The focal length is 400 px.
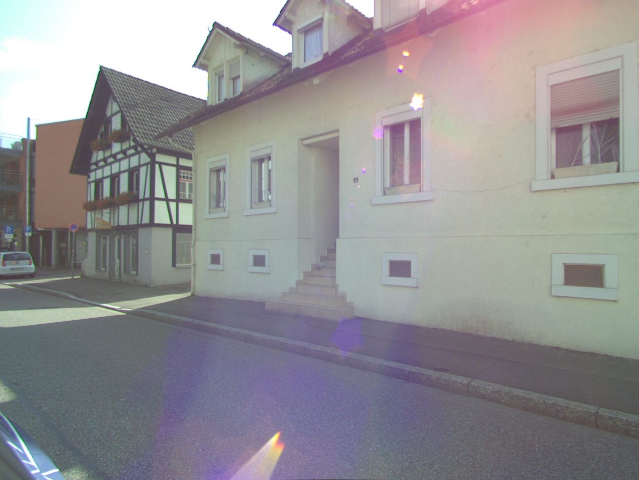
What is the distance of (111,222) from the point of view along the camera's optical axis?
1855 centimetres

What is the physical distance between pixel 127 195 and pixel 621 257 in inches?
654

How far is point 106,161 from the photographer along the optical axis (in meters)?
19.2

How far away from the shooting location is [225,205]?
11.7 metres

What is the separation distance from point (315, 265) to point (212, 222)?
4081 millimetres

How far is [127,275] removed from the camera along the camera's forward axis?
17.6 metres

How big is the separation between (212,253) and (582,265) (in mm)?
9474

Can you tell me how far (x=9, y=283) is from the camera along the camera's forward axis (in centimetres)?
2166

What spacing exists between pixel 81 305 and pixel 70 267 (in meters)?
22.4

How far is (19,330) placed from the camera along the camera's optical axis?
7950 mm

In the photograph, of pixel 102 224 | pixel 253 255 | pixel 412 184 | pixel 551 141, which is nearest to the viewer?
pixel 551 141

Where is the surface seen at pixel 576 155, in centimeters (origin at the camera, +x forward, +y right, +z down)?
(609, 403, -128)

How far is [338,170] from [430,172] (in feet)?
12.5

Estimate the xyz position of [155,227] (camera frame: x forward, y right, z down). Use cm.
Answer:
(1586, -642, -46)

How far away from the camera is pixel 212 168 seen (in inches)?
480

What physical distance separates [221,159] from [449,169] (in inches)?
287

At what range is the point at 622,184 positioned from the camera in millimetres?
5202

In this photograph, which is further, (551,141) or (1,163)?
(1,163)

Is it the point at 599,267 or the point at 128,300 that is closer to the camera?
the point at 599,267

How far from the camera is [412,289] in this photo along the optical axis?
24.1 ft

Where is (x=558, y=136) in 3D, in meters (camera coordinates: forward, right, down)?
(5.97, 3.67, -1.53)

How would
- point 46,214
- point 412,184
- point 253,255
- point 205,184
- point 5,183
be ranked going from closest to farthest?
point 412,184
point 253,255
point 205,184
point 46,214
point 5,183

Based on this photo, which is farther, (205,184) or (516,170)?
(205,184)
